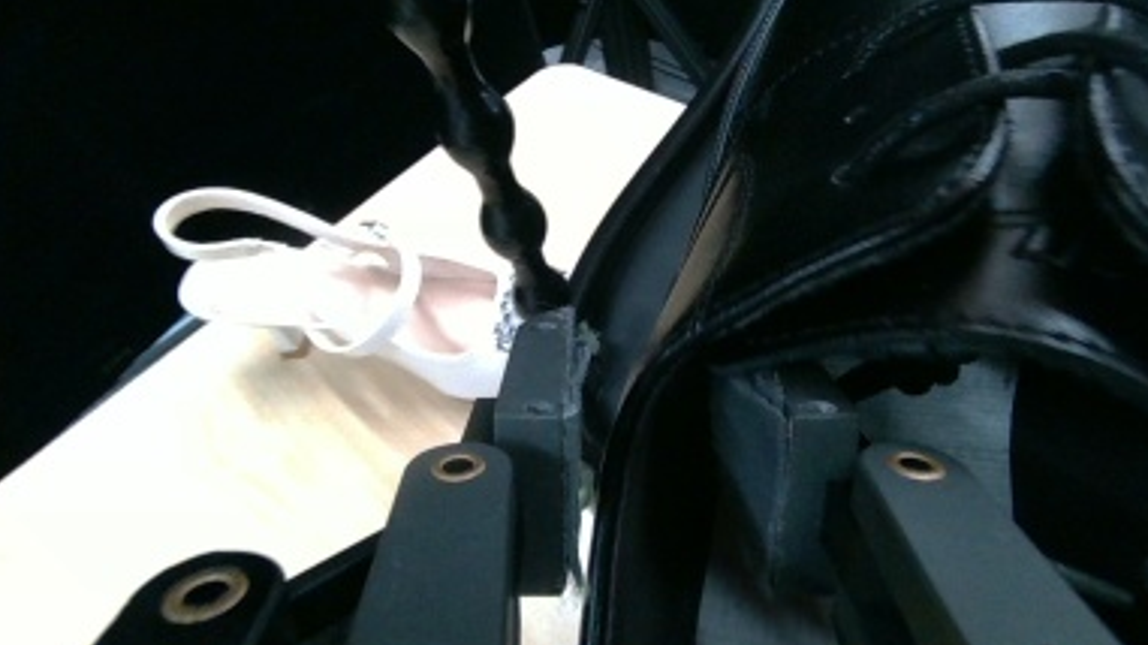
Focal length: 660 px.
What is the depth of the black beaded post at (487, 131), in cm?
13.0
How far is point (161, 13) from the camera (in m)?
0.802
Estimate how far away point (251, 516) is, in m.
0.324
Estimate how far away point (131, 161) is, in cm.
83.7
